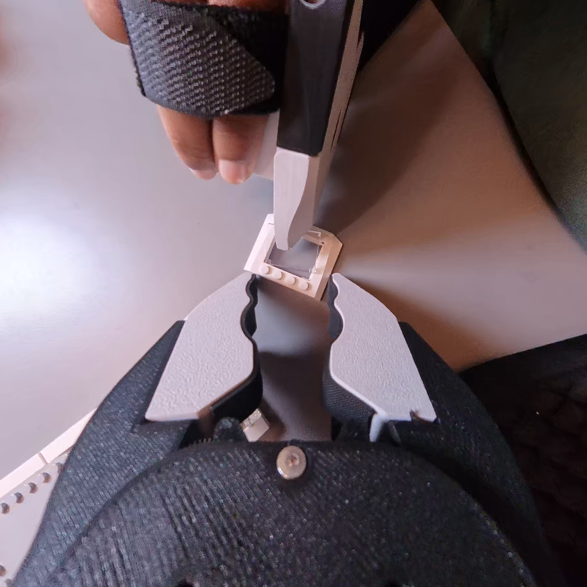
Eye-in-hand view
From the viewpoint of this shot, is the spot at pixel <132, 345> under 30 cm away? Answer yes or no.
yes
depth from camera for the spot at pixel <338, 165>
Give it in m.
Roughly 0.153 m.
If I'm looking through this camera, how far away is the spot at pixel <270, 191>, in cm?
The depth is 15.1 cm.
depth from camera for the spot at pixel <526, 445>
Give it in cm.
12.2 cm, roughly.
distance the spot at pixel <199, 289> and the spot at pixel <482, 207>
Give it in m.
Roughly 0.180 m in a straight line.
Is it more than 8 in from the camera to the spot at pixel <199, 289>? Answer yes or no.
no
